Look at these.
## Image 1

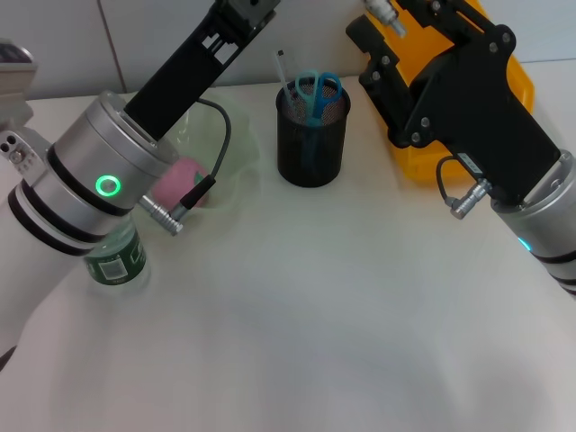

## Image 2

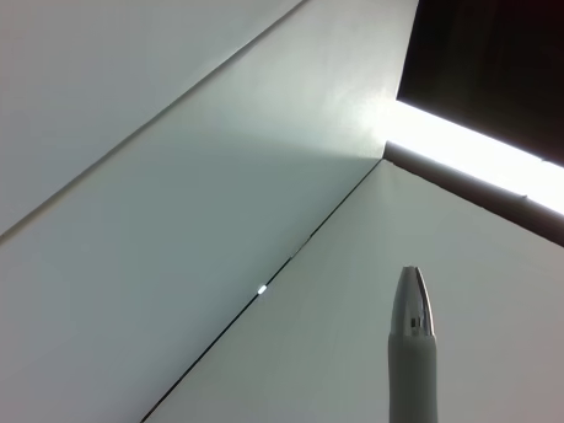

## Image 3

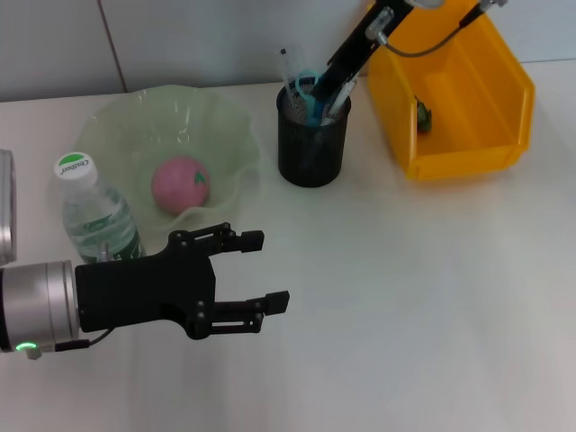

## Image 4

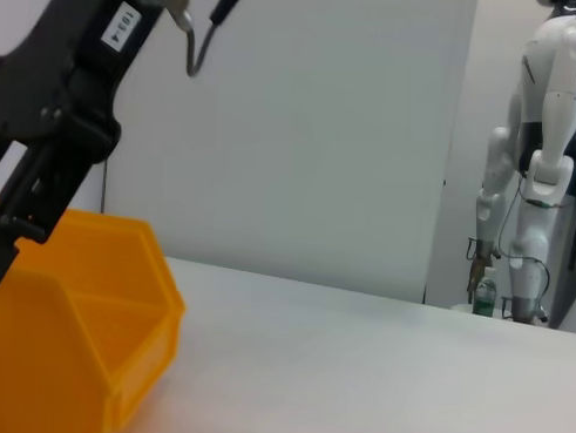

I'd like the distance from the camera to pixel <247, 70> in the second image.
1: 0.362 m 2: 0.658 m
2: 0.658 m
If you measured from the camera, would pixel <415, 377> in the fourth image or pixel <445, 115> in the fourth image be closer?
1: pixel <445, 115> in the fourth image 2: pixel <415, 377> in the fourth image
2: pixel <415, 377> in the fourth image
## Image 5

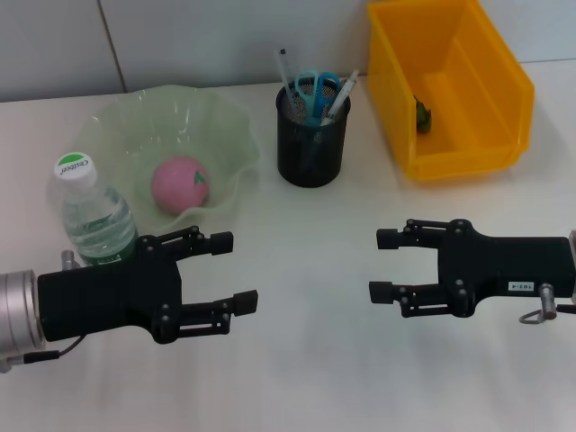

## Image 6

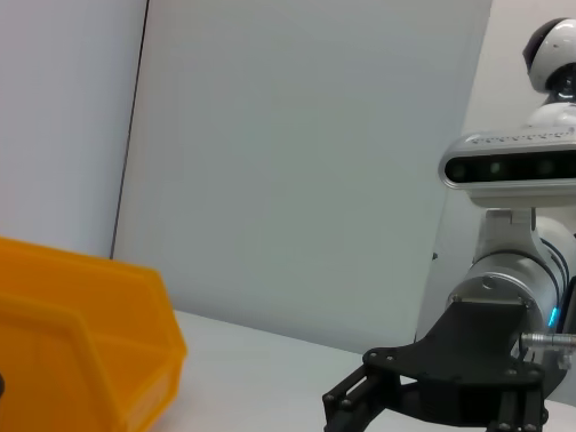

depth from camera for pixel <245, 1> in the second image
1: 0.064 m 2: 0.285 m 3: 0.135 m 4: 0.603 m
4: 0.603 m
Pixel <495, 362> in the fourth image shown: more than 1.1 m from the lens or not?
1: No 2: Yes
1: No
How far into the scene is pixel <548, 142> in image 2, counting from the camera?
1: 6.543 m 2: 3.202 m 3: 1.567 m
2: 3.202 m
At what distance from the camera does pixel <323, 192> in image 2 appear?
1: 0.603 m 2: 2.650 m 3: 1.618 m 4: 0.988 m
4: 0.988 m
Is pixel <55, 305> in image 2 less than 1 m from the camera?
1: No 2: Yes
2: Yes
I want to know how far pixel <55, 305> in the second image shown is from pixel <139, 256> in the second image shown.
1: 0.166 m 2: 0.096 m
2: 0.096 m
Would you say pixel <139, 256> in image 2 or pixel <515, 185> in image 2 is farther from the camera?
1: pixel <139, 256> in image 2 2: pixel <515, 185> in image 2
2: pixel <515, 185> in image 2
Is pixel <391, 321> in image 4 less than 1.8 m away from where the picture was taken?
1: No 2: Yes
2: Yes
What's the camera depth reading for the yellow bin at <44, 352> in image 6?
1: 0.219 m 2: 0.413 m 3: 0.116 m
2: 0.413 m
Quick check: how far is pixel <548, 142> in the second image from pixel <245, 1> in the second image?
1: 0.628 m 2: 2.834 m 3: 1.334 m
2: 2.834 m
